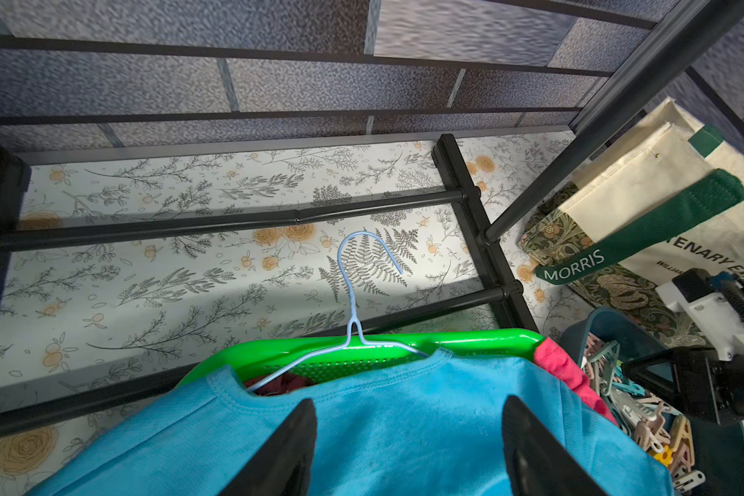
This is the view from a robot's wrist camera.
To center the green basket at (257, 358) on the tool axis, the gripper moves 120 mm left and 88 mm down.
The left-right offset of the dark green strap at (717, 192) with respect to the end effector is 322 mm right.
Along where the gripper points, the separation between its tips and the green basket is 104 mm.
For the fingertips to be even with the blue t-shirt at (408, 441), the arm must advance 79 mm.
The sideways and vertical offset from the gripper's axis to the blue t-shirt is 2 mm right and 151 mm down.
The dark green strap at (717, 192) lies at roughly 291 mm from the camera.
